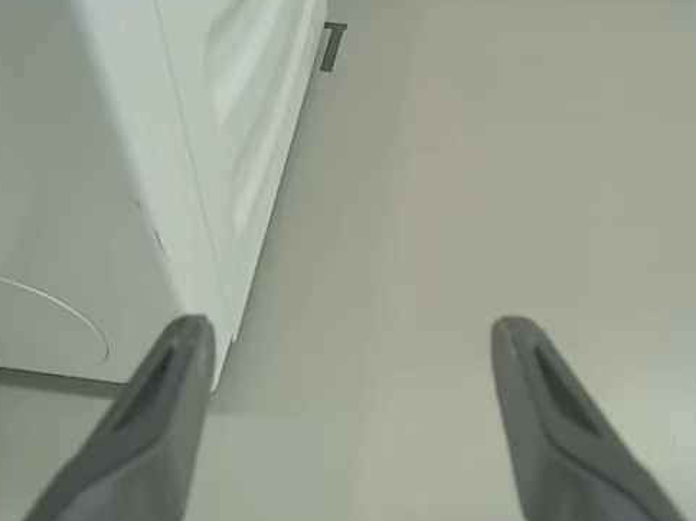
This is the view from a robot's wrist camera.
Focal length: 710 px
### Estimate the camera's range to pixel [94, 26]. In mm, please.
Depth: 252 mm.

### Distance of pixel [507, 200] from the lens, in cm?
That's 61.9 cm.

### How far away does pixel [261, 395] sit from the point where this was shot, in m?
Pixel [261, 395] sits about 0.486 m away.

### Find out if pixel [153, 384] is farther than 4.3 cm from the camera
Yes.

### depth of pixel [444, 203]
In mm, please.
617 mm or so.

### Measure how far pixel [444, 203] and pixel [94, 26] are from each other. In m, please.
~0.405 m

